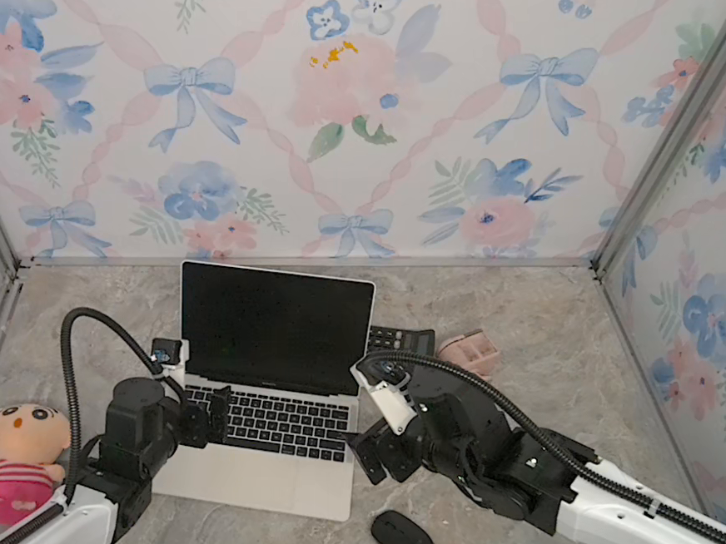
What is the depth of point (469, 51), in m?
0.939
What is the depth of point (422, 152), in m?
1.076
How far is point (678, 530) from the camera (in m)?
0.477
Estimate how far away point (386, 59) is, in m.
0.949
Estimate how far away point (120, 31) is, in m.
0.922
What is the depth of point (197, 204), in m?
1.159
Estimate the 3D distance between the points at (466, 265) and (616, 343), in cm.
29.9
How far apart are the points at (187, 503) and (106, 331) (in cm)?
33.1
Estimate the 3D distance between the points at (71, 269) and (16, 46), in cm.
42.6
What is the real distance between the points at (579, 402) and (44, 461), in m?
0.851
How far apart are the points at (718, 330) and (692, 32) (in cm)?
44.5
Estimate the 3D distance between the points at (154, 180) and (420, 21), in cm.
51.0
